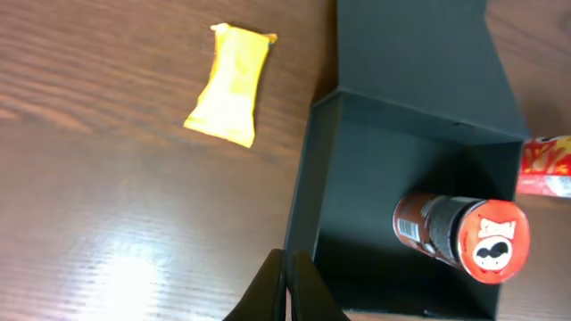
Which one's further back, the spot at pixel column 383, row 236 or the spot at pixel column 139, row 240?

The spot at pixel column 383, row 236

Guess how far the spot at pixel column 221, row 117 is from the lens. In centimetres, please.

About 27.4 centimetres

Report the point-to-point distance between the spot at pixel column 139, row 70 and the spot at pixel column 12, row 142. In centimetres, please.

About 12.7 centimetres

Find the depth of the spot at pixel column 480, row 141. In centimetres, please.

About 31.3 centimetres

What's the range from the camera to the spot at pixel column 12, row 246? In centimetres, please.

About 25.9 centimetres

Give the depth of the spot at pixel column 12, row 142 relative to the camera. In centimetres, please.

About 25.8 centimetres

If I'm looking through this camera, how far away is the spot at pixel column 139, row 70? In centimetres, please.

About 28.0 centimetres

